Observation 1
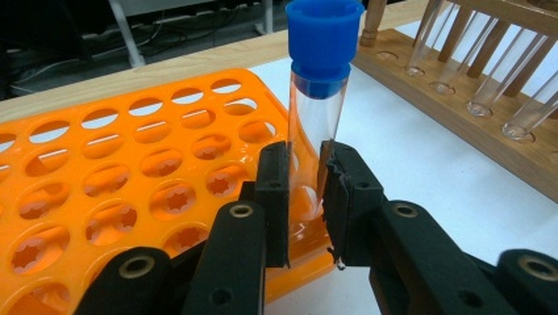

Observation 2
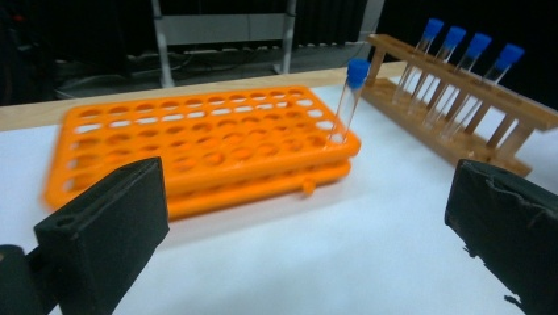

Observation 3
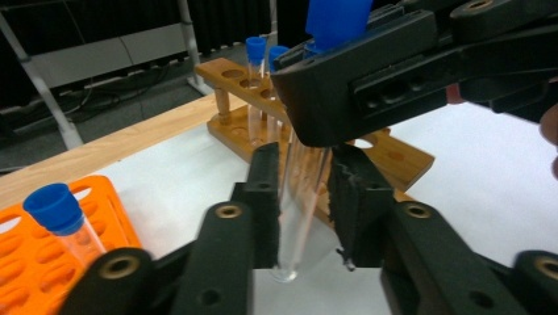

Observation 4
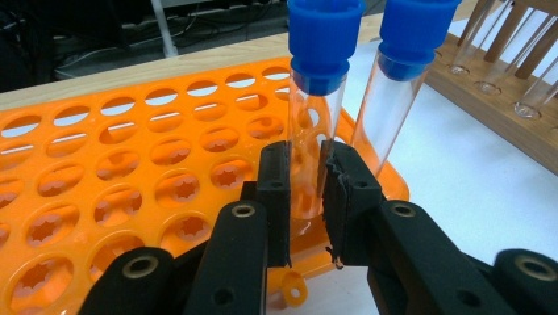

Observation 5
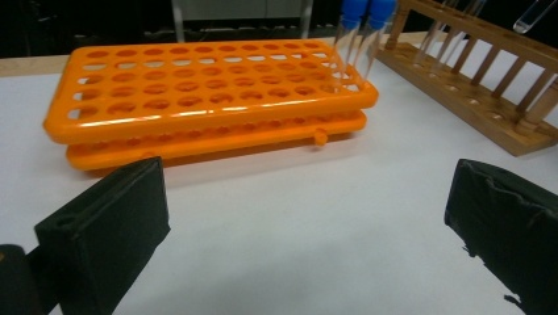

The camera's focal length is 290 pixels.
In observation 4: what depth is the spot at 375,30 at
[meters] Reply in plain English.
Its depth is about 0.367 m.
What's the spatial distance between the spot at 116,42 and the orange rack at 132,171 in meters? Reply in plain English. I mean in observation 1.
About 1.920 m.
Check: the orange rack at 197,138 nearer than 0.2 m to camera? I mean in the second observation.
no
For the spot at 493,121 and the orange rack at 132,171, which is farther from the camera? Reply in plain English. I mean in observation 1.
That would be the spot at 493,121.
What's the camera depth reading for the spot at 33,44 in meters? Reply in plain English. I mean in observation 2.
Its depth is about 1.394 m.
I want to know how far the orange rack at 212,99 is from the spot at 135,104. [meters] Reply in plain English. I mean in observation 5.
Straight line: 0.053 m.
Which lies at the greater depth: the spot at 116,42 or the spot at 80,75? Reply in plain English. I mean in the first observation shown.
It would be the spot at 116,42.
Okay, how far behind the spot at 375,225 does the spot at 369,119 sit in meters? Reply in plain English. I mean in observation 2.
by 0.141 m
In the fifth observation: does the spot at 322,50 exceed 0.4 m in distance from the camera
no
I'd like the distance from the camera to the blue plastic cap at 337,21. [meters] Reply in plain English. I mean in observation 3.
I'd estimate 0.074 m.
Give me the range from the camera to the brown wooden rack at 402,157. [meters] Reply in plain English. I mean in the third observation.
Somewhere near 0.179 m.
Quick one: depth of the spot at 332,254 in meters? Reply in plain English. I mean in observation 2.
Estimated at 0.222 m.
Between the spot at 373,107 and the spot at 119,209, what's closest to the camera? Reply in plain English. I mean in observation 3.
Pretty sure it's the spot at 373,107.
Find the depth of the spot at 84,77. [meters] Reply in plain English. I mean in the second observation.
That's 1.691 m.
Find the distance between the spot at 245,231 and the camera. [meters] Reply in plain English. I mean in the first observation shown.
Maybe 0.062 m.
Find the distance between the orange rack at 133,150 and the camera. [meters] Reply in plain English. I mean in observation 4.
About 0.128 m.
